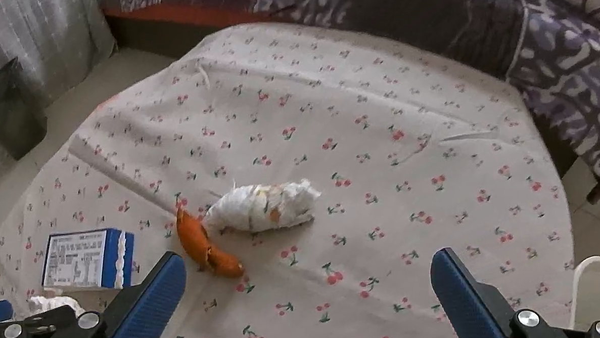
Q1. If the frame stays fixed, which way must the picture move to put the carton at <84, 258> in the centre, left or right?
A1. right

Q2. Looking at this photo's reflection in a mirror, which side of the picture is the orange peel on, left or right?
A2. right

